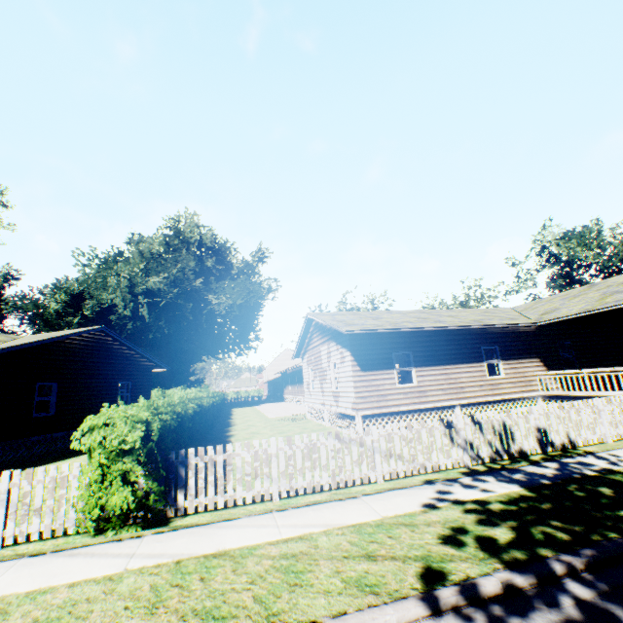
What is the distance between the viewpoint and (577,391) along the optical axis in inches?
560

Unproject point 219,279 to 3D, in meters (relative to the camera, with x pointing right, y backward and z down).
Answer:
(-13.70, -46.41, -4.71)

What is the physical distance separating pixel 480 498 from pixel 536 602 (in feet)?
8.56

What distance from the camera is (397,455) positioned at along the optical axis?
7.68 m

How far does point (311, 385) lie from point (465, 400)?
993cm

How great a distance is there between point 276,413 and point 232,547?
83.7ft

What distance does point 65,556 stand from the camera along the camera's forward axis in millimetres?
4930

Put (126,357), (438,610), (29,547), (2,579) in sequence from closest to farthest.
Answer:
(438,610), (2,579), (29,547), (126,357)

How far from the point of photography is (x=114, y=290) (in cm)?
3588

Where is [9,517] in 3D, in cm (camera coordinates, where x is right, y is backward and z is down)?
(-553, -570, 377)

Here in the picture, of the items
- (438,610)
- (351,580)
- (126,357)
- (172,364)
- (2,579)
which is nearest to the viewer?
(438,610)

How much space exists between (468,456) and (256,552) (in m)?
6.06

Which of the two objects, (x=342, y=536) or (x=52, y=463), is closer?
(x=342, y=536)

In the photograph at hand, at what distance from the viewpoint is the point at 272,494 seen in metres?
7.24

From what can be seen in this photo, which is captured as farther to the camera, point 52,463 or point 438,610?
point 52,463

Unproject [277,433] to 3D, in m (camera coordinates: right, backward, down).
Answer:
(-1.79, -16.62, 6.52)

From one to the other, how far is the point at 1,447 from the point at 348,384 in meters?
15.2

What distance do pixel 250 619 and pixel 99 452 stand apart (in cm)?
416

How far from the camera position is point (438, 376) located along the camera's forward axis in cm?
1489

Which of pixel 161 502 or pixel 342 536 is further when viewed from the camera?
pixel 161 502

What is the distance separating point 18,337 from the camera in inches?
728

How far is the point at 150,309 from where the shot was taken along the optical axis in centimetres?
3706

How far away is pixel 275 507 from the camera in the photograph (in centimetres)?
618
